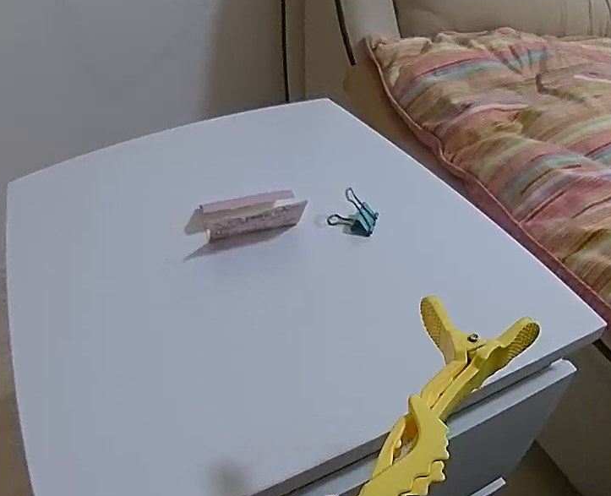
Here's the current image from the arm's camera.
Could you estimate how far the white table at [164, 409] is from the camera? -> I'd say 24.5cm.
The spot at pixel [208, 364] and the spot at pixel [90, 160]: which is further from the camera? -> The spot at pixel [90, 160] sits farther back.
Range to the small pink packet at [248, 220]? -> About 35.3cm from the camera.
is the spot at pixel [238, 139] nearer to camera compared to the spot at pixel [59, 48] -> yes
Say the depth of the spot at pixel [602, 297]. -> I'd say 48.7cm.
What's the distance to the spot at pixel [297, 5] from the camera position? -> The depth is 95.9cm.
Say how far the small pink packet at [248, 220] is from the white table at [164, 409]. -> Straight line: 14.9cm.
